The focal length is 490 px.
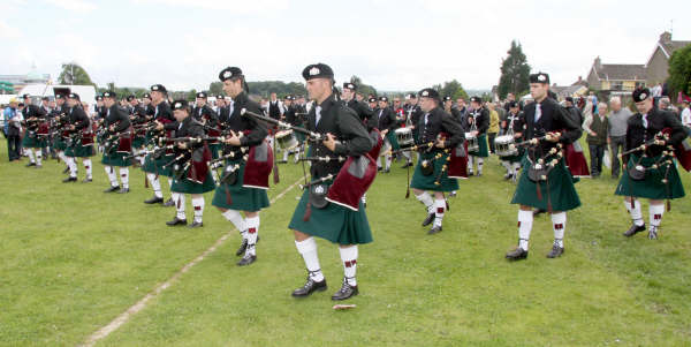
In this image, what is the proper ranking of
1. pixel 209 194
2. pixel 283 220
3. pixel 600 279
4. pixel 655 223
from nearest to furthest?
pixel 600 279, pixel 655 223, pixel 283 220, pixel 209 194

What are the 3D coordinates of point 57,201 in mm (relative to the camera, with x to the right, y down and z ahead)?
(-6360, 609, 10781)

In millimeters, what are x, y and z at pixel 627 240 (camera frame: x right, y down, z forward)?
(4253, 1009, 7387)

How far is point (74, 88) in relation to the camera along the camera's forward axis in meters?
40.3

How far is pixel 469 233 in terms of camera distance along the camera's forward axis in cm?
797

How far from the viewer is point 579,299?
5117 millimetres

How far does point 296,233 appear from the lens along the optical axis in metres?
5.09

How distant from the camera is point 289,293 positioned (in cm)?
540

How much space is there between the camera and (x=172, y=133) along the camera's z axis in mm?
9383

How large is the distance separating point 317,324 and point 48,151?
18335mm

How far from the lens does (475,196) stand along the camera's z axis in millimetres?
11227

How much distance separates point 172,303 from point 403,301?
2.42m

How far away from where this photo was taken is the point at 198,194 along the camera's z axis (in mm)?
8172

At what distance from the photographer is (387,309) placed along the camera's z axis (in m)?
4.93

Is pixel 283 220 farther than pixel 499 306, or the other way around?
pixel 283 220

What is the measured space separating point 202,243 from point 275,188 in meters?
4.80

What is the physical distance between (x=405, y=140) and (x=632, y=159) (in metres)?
5.49

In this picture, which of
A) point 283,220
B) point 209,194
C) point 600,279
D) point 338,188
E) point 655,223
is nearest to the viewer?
point 338,188

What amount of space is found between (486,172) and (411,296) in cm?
1066

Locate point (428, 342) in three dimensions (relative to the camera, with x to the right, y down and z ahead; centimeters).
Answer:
(72, 145, 419)

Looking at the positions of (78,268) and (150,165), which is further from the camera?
(150,165)

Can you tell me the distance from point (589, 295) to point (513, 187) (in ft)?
24.9

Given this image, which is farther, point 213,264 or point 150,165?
point 150,165
